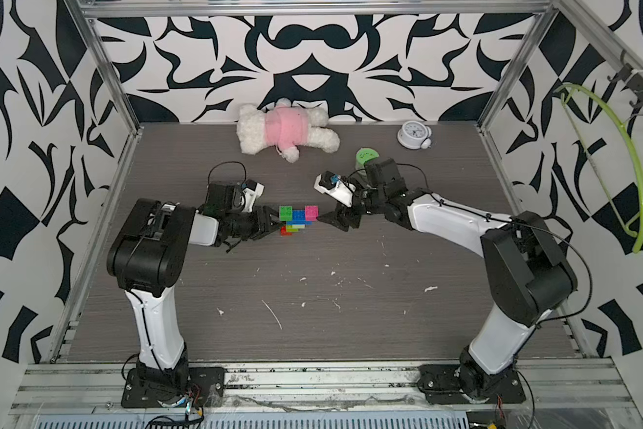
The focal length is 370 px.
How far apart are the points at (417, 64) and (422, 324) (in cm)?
72.4
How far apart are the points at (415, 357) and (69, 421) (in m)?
0.70
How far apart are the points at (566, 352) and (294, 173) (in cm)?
77.1
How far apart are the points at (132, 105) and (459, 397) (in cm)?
118.1
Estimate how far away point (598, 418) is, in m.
0.73
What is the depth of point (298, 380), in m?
0.77
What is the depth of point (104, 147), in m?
1.11
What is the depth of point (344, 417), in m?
0.73
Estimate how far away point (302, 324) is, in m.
0.84
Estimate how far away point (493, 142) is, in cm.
124.7
